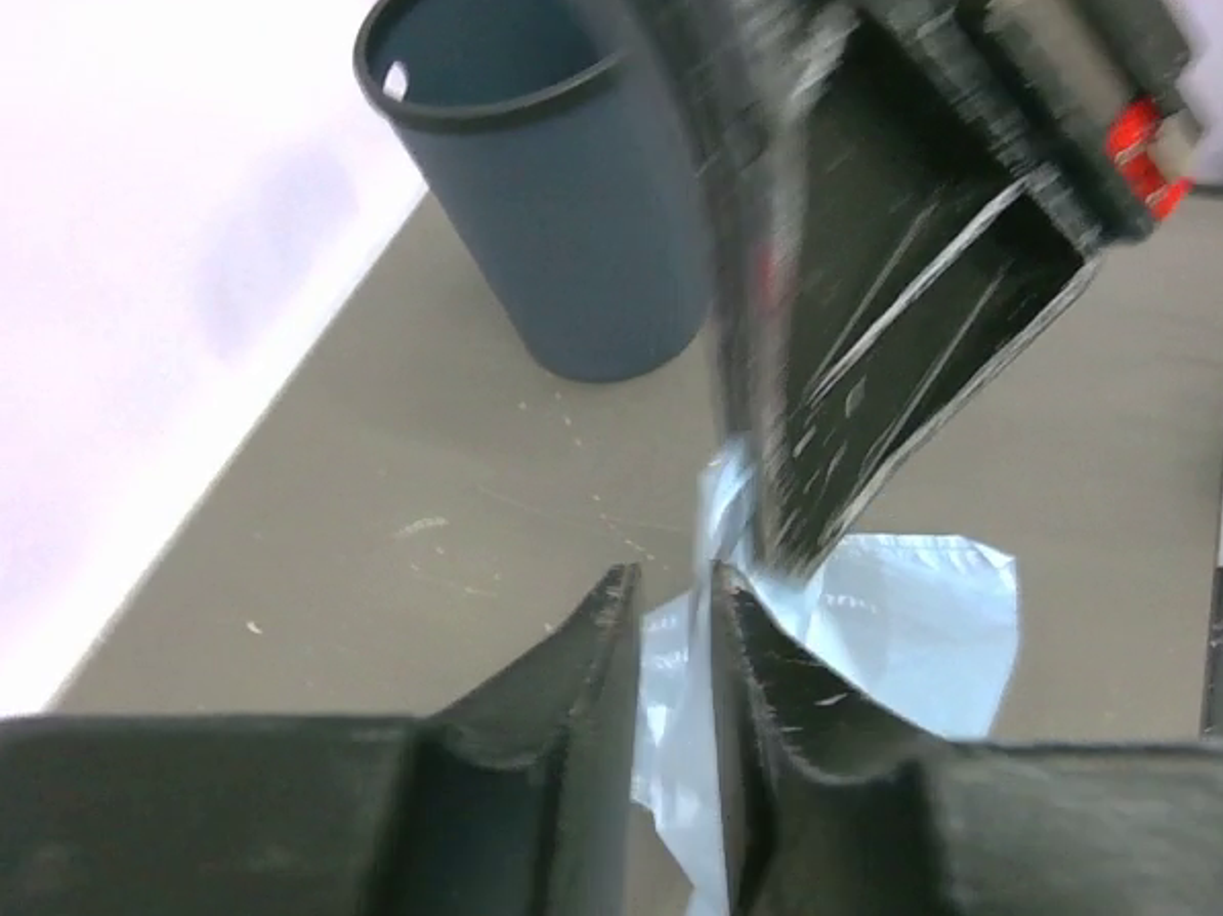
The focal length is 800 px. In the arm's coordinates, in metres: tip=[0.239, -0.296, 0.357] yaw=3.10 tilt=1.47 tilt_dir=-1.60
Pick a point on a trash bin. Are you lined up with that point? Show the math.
Trash bin: at (517, 115)
Going straight down, the gripper lands at: (795, 872)
Error right in the picture ≈ -0.096 m
Error up in the picture ≈ 0.318 m
Picture right, in the arm's axes = (cos(yaw), sin(yaw)) = (cos(3.10), sin(3.10)) = (-0.999, 0.042)
Picture up, in the arm's axes = (-sin(yaw), cos(yaw)) = (-0.042, -0.999)
Move = error right × picture right + error up × picture up = -0.096 × (-0.999, 0.042) + 0.318 × (-0.042, -0.999) = (0.083, -0.322) m
Goal = tip + move = (0.239, -0.296) + (0.083, -0.322) = (0.322, -0.618) m
Length of the move = √(0.083² + (-0.322)²) = 0.333 m
Lined up (within 0.02 m)? 0.333 ≥ 0.02, so no
